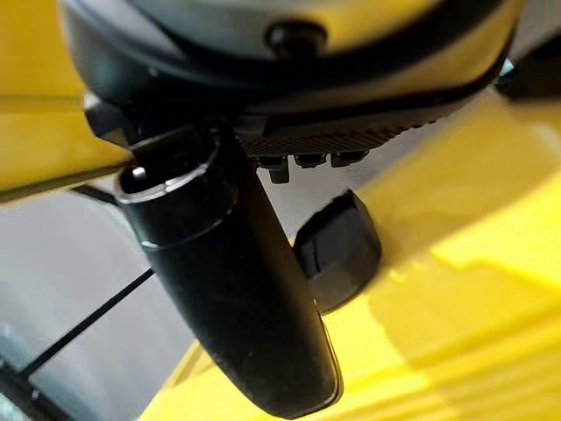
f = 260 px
**Question:** the depth at the spot at x=528, y=338?
A: 0.130 meters B: 0.062 meters
**Answer:** A

**Question:** Along the viewing direction, how far away is the spot at x=362, y=265?
A: 0.072 meters B: 0.037 meters C: 0.137 meters D: 0.262 meters
**Answer:** D

**Question:** between the spot at x=355, y=294 and the spot at x=486, y=352 which is further from camera
A: the spot at x=486, y=352 B: the spot at x=355, y=294
**Answer:** B

**Question:** Is the spot at x=394, y=360 more remote from the camera than the spot at x=524, y=332?
A: Yes B: No
**Answer:** A

**Question:** What's the camera's distance to the spot at x=337, y=304?
A: 0.513 meters B: 0.269 meters
**Answer:** B

